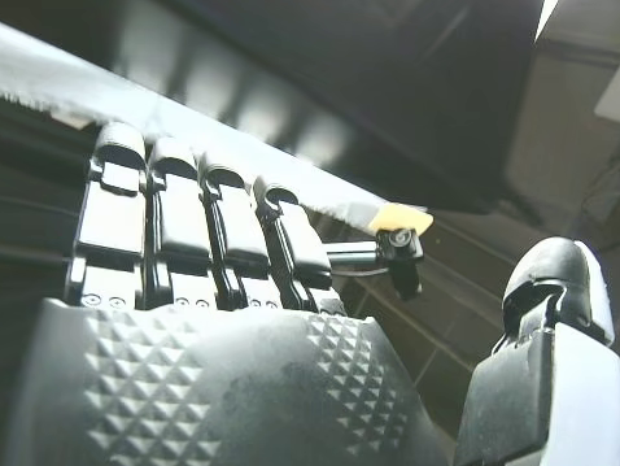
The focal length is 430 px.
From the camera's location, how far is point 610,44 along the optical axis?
1.974 m

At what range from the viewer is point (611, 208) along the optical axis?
2047mm

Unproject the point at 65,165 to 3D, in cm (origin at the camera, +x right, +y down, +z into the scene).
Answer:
(-35.3, -9.6, 66.6)

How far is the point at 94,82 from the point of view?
411mm

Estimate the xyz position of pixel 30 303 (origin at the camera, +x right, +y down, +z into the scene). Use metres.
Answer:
(-0.342, 0.086, 0.544)

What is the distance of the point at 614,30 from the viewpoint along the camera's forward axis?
1.962m

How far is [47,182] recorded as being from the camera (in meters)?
0.631

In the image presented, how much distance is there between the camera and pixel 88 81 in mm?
408

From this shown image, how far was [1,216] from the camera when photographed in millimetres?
553

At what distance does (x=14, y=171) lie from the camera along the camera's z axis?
599mm

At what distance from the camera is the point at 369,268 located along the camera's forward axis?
0.511 metres
